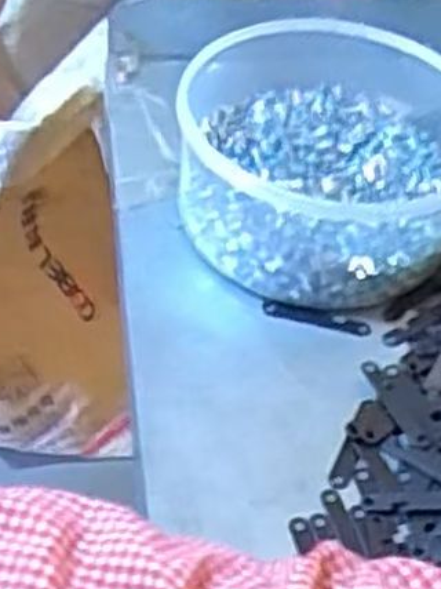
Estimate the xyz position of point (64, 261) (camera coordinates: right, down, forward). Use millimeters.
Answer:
(-206, -43, 1377)

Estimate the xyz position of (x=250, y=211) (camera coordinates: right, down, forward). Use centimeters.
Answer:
(1.3, -3.8, 49.7)

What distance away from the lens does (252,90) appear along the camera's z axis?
57.2cm

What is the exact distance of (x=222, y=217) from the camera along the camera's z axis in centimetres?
50.7

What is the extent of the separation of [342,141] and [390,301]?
0.092 metres

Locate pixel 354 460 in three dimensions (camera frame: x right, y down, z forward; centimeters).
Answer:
(5.8, 7.1, 44.4)

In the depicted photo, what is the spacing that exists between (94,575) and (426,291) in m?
0.268

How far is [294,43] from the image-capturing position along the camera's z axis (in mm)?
561

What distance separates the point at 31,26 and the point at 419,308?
895 mm

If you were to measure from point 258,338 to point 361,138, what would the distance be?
0.134 meters

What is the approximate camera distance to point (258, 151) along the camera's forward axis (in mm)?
534

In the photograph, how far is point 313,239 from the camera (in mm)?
494

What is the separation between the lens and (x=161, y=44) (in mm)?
643

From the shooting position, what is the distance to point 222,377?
467 millimetres

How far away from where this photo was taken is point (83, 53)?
3.965 feet

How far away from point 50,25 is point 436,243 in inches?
35.21

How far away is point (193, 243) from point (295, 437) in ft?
0.410

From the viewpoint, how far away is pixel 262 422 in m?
0.453
